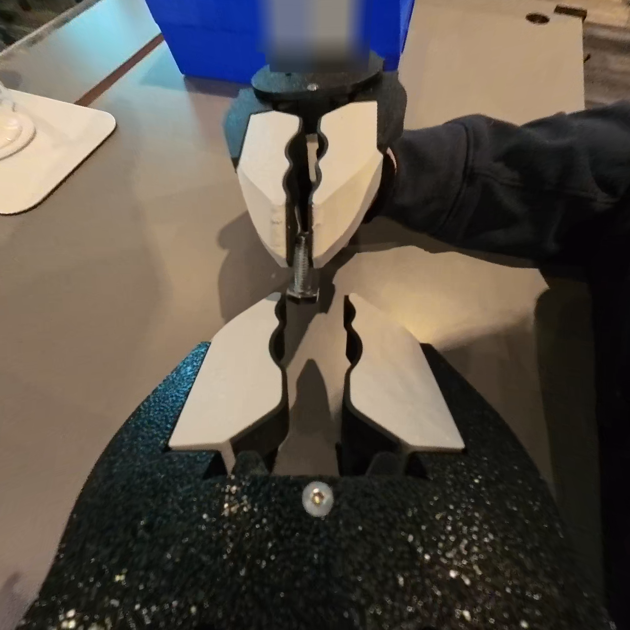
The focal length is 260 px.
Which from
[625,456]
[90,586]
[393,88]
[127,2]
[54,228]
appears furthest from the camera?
[127,2]

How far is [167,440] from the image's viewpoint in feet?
0.207

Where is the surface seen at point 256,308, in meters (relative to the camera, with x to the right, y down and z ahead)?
(-0.025, -0.003, 0.112)

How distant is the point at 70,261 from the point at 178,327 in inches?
5.08

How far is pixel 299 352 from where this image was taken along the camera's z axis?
205 millimetres

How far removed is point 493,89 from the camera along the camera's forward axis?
34.0cm

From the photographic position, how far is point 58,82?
0.355 metres

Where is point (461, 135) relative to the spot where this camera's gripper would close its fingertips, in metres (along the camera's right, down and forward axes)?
(0.112, -0.128, 0.058)

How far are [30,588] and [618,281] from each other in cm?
42.0

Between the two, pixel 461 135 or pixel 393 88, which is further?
pixel 461 135

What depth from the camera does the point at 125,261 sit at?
9.43 inches

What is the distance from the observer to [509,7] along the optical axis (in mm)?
427

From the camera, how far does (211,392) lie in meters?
0.075

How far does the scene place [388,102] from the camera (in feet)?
0.414

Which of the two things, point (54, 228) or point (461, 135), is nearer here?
point (461, 135)

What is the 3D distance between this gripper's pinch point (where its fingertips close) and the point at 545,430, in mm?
184

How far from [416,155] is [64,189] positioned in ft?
1.142

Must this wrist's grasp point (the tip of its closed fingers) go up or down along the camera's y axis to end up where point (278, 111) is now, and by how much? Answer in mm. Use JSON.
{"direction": "up", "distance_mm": 103}

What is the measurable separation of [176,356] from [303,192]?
6.02 inches

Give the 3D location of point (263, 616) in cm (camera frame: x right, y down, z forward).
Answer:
(-0.7, 4.3, 3.7)

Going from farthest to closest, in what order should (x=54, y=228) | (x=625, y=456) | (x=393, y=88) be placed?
(x=54, y=228) > (x=625, y=456) > (x=393, y=88)

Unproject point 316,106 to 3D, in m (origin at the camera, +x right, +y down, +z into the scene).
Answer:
(0.001, -0.110, 0.140)

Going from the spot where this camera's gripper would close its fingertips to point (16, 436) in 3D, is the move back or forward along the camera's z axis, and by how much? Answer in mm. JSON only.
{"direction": "forward", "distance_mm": 38}

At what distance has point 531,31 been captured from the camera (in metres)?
0.395

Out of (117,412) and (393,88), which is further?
(117,412)

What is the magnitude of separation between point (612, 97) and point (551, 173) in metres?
2.215

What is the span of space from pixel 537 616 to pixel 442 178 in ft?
0.784
